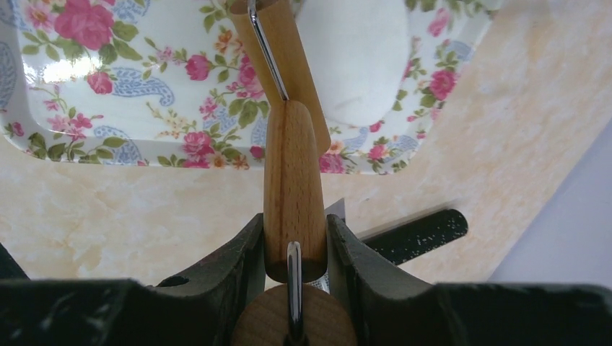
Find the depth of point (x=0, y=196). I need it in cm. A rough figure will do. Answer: Roughly 19 cm from the viewpoint.
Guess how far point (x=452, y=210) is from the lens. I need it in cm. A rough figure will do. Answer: Looks like 41 cm.
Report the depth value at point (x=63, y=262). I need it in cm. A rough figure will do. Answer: I'd estimate 24 cm.
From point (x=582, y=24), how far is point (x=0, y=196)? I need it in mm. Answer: 500 mm or so.
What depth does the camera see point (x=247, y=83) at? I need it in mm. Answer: 207 mm, roughly.
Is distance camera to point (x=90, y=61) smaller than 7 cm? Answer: no
